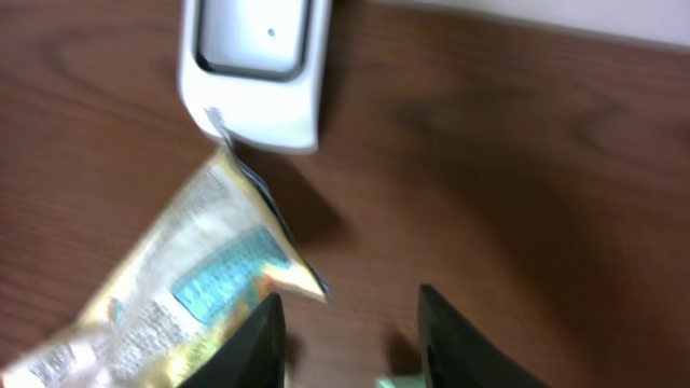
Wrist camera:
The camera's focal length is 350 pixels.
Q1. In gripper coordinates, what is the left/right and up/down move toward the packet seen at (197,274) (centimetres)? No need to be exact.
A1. The alignment correction needed for the packet seen at (197,274) in the gripper's own frame is 8 cm left and 4 cm down.

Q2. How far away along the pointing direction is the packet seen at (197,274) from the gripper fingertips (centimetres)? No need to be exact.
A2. Around 8 cm to go.

